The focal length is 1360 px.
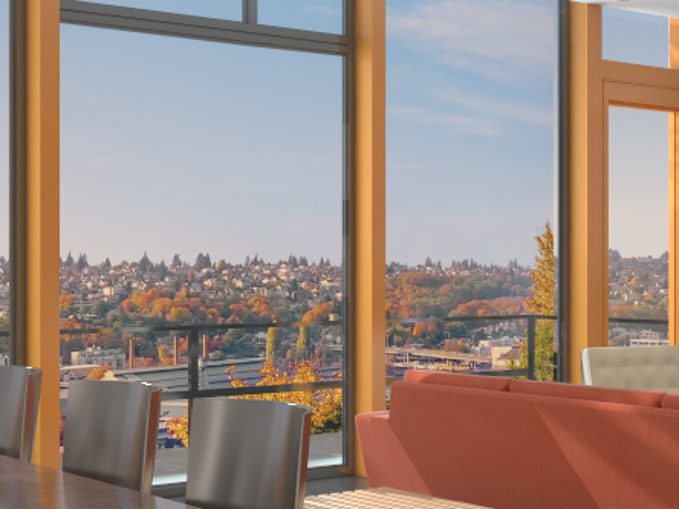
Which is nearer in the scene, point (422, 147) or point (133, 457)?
point (133, 457)

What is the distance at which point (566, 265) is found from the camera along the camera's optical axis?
9.65 meters

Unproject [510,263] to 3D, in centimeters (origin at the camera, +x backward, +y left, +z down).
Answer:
(-935, -117, 6)

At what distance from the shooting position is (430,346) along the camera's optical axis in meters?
8.89

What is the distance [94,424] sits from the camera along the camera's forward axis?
401 cm

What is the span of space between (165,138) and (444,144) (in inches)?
83.7

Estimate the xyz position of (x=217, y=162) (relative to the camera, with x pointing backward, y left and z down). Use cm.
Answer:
(-788, 71, -53)

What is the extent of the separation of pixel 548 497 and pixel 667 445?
68 cm

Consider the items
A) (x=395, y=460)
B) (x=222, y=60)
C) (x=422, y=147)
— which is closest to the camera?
(x=395, y=460)

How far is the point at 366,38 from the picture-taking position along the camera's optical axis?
839 centimetres

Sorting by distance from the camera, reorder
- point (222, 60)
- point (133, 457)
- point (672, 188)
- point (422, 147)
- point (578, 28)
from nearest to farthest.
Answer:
point (133, 457)
point (222, 60)
point (422, 147)
point (578, 28)
point (672, 188)

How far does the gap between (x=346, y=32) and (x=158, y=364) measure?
241 centimetres

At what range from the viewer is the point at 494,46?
9271 millimetres

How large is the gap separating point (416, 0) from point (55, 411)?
12.0ft

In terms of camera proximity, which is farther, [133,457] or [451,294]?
[451,294]

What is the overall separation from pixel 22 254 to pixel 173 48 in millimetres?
1510

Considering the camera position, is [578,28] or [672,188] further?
[672,188]

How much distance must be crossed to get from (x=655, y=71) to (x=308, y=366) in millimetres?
3667

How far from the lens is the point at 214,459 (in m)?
3.47

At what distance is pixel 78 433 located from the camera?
158 inches

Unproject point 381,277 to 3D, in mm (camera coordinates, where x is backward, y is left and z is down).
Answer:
(-8386, -259, 142)

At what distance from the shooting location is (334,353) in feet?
27.6

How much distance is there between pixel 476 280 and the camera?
9.15m
